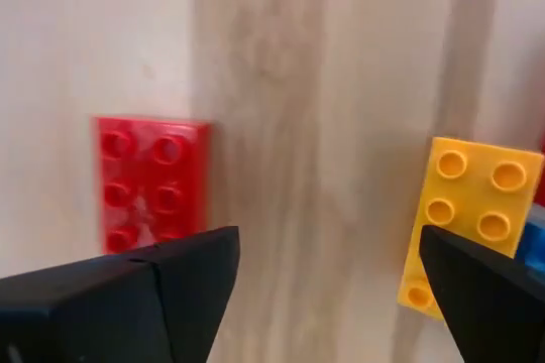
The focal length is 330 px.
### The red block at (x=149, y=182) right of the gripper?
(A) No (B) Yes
A

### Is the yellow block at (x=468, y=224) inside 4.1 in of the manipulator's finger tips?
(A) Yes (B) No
A

